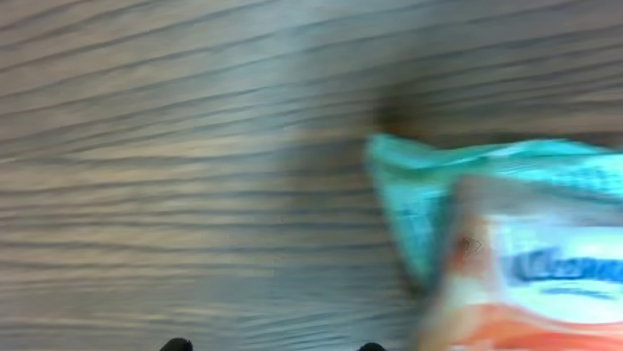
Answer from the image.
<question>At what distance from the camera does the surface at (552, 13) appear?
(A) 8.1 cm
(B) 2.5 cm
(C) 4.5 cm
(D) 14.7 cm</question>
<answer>(D)</answer>
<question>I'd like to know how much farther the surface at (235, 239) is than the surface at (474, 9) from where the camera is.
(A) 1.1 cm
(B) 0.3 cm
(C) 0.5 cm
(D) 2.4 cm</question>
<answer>(D)</answer>
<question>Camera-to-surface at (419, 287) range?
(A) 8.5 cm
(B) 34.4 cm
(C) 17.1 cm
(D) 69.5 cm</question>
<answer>(C)</answer>
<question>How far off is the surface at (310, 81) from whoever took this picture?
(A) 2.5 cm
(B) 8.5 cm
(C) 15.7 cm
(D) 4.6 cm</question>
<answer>(C)</answer>
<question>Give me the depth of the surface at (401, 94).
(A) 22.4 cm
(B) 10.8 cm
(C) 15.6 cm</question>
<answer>(C)</answer>
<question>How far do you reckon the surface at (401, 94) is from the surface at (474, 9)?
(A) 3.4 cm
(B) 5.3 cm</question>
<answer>(A)</answer>
